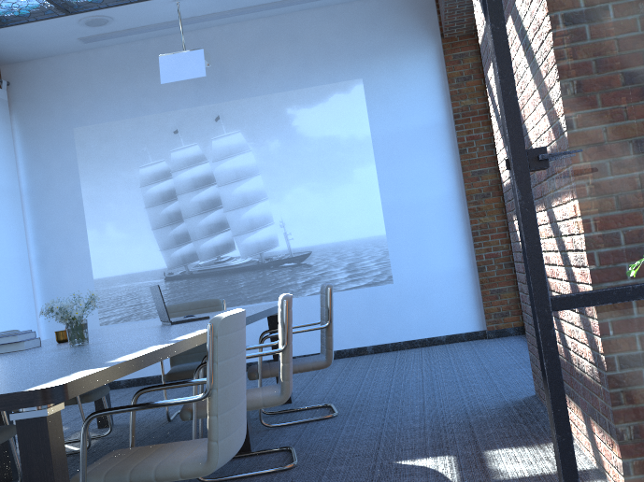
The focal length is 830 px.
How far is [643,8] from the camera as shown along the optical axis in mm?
2122

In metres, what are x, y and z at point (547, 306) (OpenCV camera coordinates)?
(0.57, 0.17, 2.10)

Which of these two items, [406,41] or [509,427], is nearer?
[509,427]

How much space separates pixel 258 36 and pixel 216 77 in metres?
0.68

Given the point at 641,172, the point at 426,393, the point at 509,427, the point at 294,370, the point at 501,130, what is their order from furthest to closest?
the point at 426,393
the point at 294,370
the point at 501,130
the point at 509,427
the point at 641,172

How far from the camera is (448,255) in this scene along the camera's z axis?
9251 mm

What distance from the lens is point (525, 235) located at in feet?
6.93

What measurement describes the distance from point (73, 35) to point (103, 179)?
168 centimetres

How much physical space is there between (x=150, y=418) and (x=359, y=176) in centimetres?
375

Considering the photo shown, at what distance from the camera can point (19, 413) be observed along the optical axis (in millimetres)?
2502

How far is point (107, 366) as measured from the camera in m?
2.86

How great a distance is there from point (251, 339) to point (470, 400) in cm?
424

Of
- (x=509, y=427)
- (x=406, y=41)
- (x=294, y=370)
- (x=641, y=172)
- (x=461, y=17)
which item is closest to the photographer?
(x=641, y=172)

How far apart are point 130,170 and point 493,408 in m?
5.85

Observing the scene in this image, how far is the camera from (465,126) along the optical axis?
30.0 ft

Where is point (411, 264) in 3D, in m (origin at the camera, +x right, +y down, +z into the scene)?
(1.01, 0.27, 9.30)

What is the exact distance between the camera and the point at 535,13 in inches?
84.8

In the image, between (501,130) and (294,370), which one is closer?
(501,130)

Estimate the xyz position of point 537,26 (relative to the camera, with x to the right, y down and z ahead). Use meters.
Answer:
(0.56, -0.56, 2.15)

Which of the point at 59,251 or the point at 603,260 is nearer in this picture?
the point at 603,260

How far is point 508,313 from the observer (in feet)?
29.8

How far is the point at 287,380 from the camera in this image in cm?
445

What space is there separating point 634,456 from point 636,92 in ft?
3.04
